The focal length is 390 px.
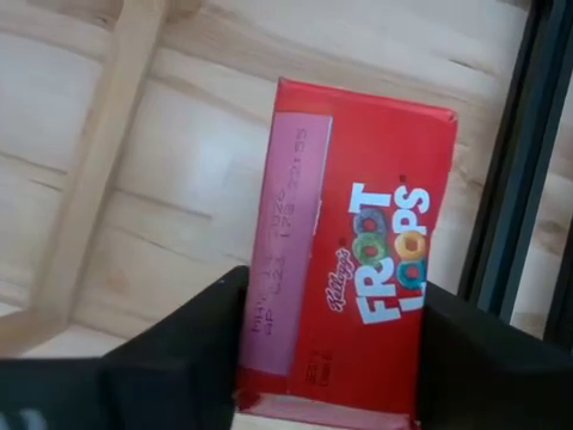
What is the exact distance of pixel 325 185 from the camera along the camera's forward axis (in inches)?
3.17

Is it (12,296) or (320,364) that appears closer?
(320,364)

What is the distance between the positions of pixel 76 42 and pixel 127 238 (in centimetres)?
11.1

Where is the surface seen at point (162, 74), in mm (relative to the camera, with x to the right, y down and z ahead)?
(-68, -77, 210)

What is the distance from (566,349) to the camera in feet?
0.679

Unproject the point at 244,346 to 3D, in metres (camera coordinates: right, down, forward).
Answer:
(-0.009, 0.027, 0.079)

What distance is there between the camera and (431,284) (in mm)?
90

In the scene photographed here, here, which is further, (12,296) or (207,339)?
(12,296)

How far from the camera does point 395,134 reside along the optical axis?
0.266ft

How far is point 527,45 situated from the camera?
22.4cm

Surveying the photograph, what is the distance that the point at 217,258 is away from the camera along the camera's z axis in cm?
20.8

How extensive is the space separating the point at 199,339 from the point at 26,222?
0.184m

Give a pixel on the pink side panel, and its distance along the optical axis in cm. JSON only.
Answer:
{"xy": [266, 313], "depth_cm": 7.9}

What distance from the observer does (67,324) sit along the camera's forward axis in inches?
7.77

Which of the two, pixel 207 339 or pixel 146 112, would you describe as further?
pixel 146 112

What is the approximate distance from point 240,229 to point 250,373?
136 mm

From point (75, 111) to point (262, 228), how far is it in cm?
17.4

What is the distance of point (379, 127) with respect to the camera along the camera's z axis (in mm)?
81
